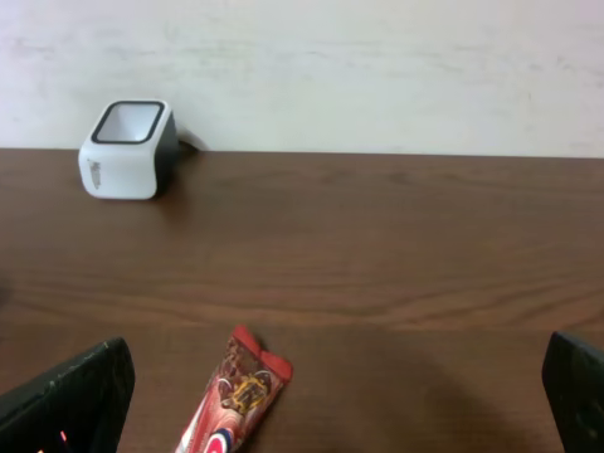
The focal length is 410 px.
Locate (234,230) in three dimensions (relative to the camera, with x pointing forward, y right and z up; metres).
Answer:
(0.437, -0.070, -0.005)

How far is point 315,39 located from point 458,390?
444 millimetres

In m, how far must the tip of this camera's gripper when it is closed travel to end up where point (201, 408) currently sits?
0.181

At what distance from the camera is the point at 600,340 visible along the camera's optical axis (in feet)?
0.963

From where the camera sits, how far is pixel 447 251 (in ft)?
1.294

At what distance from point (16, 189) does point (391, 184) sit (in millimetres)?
472

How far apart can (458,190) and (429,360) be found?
27.1 centimetres

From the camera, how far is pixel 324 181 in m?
0.525

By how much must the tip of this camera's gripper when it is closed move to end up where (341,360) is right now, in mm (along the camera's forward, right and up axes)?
(198, 22, -62)

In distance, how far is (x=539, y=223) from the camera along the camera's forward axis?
427mm

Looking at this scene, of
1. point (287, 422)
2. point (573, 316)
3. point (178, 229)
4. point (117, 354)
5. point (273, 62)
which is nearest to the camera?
point (117, 354)

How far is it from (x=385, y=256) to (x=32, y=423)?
13.63 inches

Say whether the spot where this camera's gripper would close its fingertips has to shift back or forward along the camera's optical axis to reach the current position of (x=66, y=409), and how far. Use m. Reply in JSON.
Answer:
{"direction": "back", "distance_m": 0.020}

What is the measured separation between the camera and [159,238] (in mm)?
432

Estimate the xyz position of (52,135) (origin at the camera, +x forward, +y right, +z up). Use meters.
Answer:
(0.634, -0.372, 0.136)

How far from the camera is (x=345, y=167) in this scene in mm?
555

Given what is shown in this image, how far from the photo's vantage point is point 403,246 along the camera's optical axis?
40.4cm

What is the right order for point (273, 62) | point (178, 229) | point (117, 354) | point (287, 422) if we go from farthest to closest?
1. point (273, 62)
2. point (178, 229)
3. point (287, 422)
4. point (117, 354)

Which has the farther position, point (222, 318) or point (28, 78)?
point (28, 78)

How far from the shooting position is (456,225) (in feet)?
1.412

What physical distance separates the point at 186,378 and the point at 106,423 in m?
0.215

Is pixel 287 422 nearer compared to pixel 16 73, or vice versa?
pixel 287 422

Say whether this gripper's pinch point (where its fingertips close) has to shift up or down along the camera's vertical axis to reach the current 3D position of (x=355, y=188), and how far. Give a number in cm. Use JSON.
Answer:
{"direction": "up", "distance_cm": 8.3}

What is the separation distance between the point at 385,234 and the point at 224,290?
0.565 ft

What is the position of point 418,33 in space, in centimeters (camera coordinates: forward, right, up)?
(50.7, 14.9, 24.6)

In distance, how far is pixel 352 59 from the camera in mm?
532

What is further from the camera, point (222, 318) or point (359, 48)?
point (359, 48)
